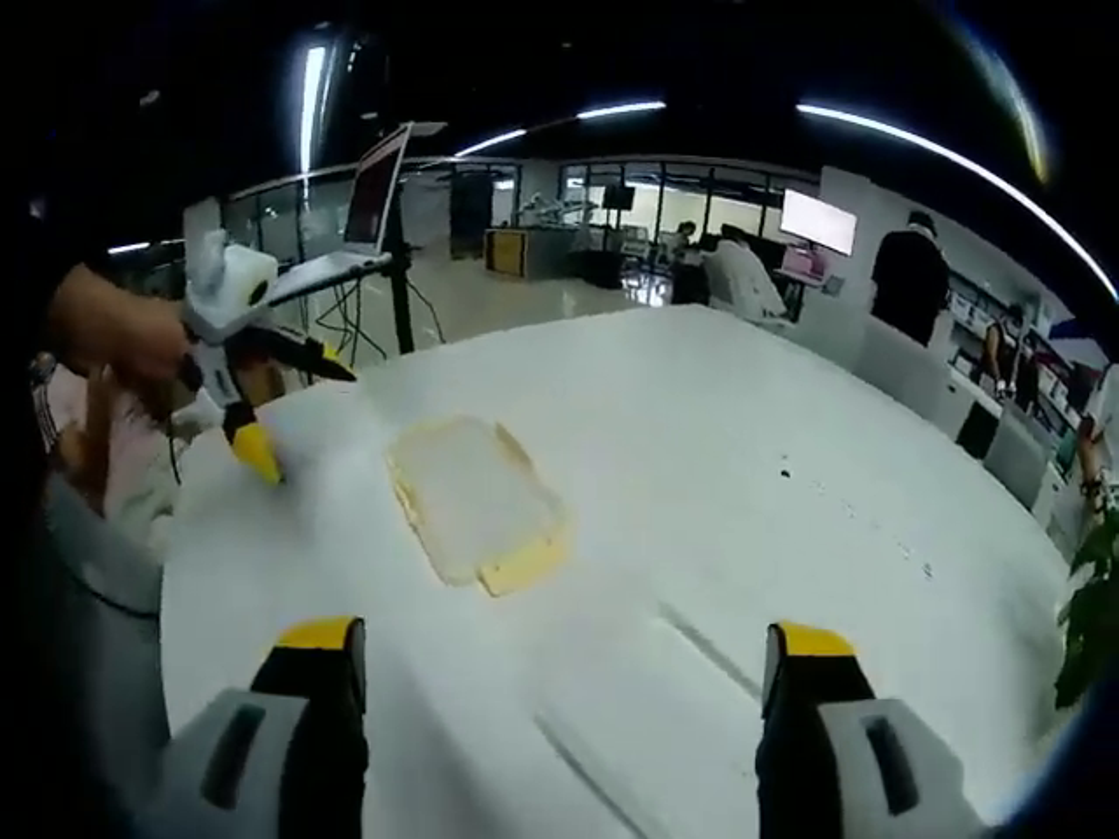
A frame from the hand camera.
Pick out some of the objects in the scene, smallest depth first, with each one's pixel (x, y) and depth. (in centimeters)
clear plastic container: [478, 506]; 28.7 cm
laptop: [376, 177]; 46.9 cm
white monitor: [376, 177]; 46.9 cm
white monitor: [806, 217]; 176.8 cm

